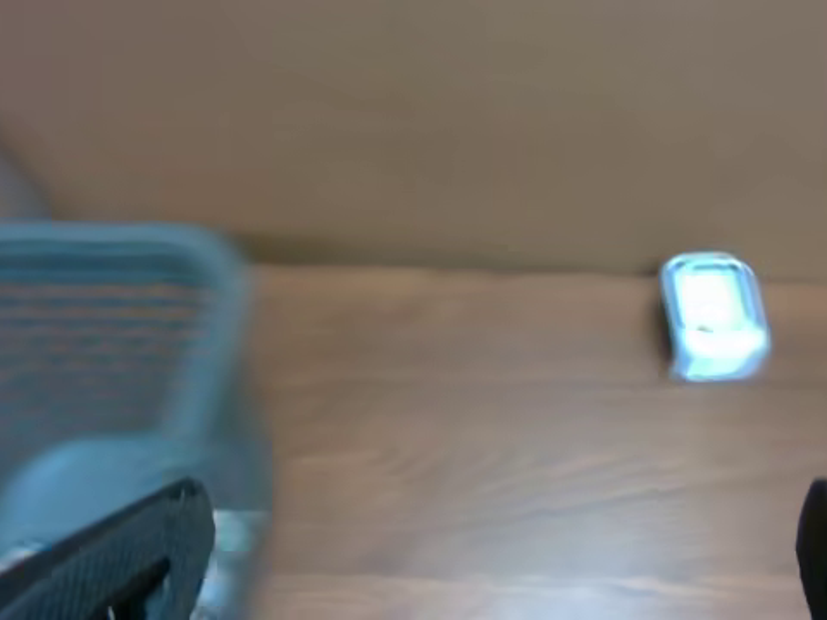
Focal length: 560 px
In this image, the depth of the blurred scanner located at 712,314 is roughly 61.9 centimeters.
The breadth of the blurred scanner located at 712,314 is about 10.8 centimeters.
